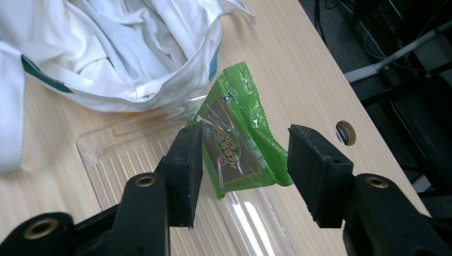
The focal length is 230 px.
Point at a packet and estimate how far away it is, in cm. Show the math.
Location: (238, 141)
Edge pixels: (217, 79), (256, 187)
Span in pixels = sqrt((256 - 217)^2 + (187 - 79)^2) = 115 px
Actual span: about 10.8 cm
Depth = focal length * actual span / span in pixels = 230 * 10.8 / 115 = 21.6 cm
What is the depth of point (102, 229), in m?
0.065
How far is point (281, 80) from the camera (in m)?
0.421
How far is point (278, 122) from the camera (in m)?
0.389
